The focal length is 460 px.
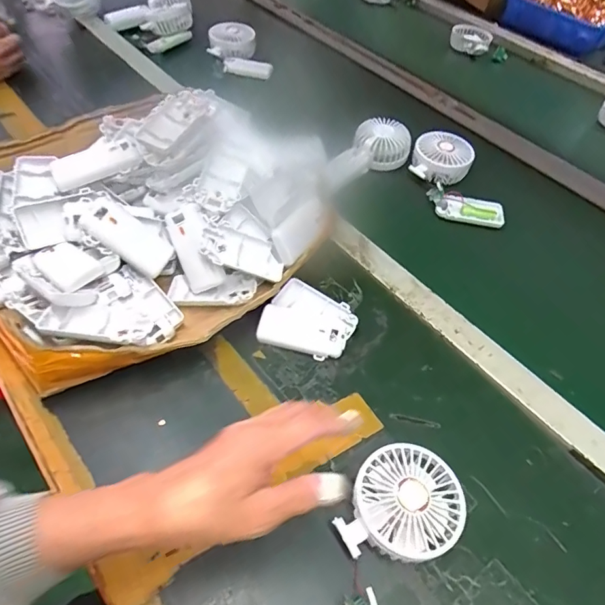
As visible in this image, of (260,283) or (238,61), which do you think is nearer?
(260,283)

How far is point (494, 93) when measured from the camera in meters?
1.05

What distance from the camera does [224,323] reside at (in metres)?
0.47

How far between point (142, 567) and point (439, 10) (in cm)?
128.4

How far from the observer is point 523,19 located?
1035 mm

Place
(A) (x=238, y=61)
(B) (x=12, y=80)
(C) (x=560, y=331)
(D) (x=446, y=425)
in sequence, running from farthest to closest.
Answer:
1. (A) (x=238, y=61)
2. (B) (x=12, y=80)
3. (C) (x=560, y=331)
4. (D) (x=446, y=425)

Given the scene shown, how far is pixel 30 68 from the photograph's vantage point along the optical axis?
76.8 cm

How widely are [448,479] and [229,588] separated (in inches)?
7.67

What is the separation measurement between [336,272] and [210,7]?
0.72m

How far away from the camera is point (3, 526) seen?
0.28 meters

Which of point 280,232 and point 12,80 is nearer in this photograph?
point 280,232

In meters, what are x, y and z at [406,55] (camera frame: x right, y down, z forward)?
(0.264, -0.627, 1.172)

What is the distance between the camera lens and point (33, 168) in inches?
21.04

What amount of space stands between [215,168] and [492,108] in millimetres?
835

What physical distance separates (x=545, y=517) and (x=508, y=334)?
298 millimetres

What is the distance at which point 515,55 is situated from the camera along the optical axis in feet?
3.30

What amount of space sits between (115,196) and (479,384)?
0.45 metres

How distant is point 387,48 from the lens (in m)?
1.19

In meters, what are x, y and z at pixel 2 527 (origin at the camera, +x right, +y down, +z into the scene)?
(-0.184, 0.138, 0.283)

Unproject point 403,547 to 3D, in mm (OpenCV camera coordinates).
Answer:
(77, 187, 354)

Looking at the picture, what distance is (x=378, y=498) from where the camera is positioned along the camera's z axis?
0.37m

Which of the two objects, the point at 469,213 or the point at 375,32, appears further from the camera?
the point at 375,32

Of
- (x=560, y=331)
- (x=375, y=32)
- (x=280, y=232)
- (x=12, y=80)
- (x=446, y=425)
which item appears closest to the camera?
(x=446, y=425)
